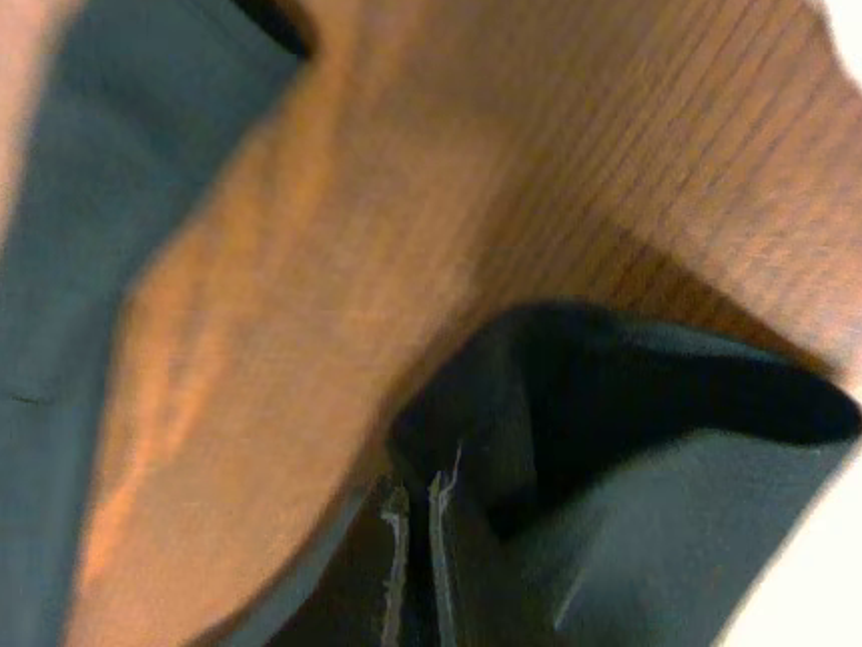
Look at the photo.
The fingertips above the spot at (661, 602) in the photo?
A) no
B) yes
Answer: B
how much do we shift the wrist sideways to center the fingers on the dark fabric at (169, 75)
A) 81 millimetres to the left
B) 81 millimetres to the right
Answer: A
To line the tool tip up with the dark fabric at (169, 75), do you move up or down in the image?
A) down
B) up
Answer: B
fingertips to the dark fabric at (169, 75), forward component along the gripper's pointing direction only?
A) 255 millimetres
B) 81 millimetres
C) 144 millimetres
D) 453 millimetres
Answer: C
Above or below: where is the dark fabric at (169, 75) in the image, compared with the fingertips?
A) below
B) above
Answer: B
